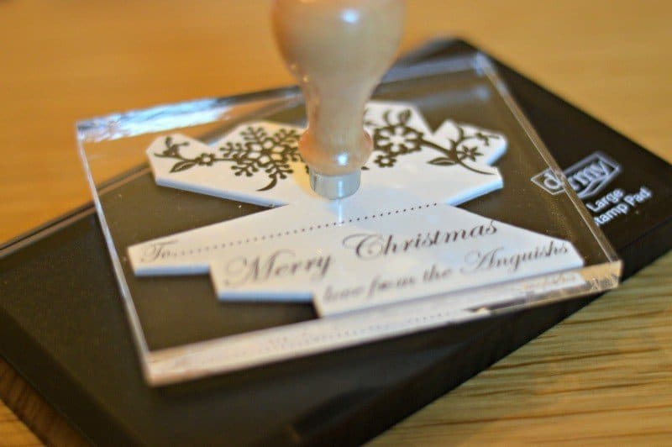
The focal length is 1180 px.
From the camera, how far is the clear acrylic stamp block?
Close to 22.5 cm.
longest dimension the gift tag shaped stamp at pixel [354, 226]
Roughly 8.9 cm.
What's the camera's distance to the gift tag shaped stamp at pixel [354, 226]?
23.9 cm, roughly.
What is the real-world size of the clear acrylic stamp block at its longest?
Roughly 9.8 cm at its longest.
